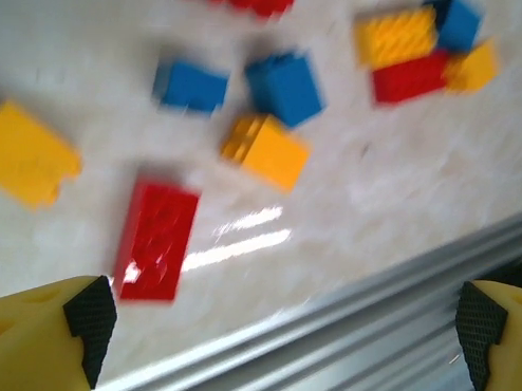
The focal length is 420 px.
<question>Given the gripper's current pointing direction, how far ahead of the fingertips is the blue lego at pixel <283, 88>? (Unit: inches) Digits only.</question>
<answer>6.5</answer>
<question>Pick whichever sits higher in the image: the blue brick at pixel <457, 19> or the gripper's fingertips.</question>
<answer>the blue brick at pixel <457, 19></answer>
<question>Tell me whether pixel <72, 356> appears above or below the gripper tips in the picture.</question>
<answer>below</answer>
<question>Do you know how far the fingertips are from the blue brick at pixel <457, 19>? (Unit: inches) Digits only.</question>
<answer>11.6</answer>
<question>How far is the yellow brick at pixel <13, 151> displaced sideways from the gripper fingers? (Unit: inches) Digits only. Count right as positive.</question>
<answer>-4.6</answer>
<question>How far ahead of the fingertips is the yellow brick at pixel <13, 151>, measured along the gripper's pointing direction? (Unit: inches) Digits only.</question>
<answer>3.4</answer>
